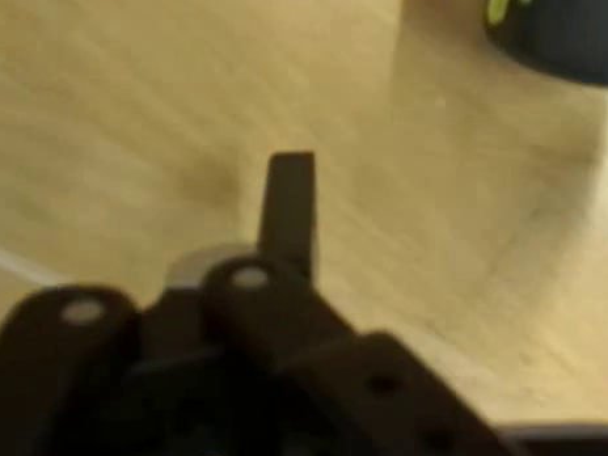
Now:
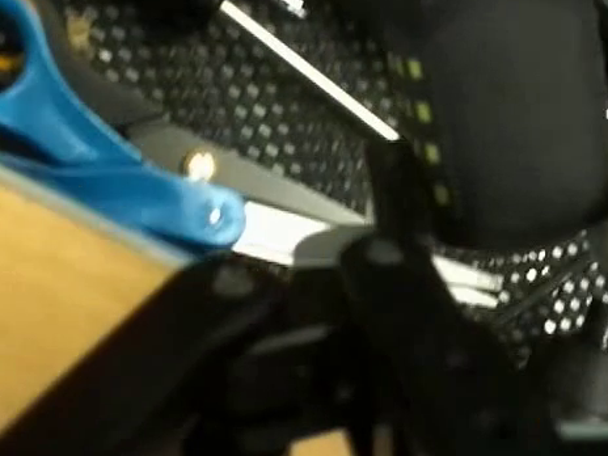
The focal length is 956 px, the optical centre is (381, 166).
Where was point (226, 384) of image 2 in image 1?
on the gripper
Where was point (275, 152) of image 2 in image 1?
out of view
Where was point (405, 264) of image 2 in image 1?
on the gripper
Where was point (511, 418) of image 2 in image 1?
on the gripper
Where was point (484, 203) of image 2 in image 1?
moved
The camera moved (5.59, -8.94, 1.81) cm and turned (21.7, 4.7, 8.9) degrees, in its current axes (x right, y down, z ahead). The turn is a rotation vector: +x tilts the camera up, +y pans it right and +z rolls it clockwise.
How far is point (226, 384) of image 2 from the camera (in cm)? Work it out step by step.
Same point in image 1: it moves with the camera, so can't triangulate
Estimated depth ≈ 11.4 cm
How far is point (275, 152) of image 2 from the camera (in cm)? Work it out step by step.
Same point in image 1: out of view, so can't triangulate
Estimated depth ≈ 33.0 cm
